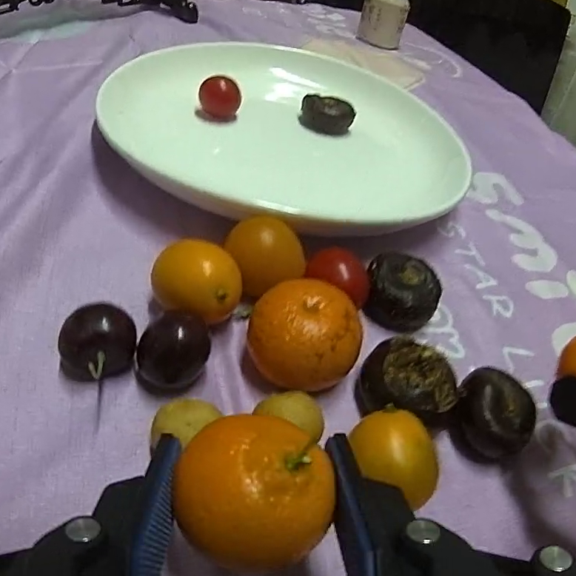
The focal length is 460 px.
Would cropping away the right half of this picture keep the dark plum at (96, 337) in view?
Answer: Yes
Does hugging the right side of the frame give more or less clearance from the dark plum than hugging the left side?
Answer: More
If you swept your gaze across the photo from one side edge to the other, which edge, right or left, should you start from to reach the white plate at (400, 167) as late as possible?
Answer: Left
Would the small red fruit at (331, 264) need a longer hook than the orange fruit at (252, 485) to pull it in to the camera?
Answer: Yes
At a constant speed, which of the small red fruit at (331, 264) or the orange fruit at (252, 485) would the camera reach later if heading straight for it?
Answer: The small red fruit
